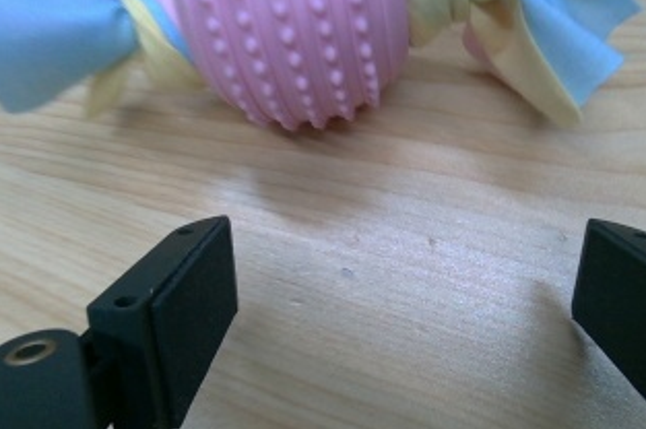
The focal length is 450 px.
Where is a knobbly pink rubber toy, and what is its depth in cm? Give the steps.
Location: (298, 62)
Endpoints: (192, 54), (405, 54)
Apparent size = 405 - 192 = 213 px
Actual size ~ 4.8 cm
Depth = focal length * actual size / apparent size = 450 * 4.8 / 213 = 10.1 cm
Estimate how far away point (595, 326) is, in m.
0.085
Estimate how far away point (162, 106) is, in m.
0.133
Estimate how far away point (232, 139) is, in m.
0.127
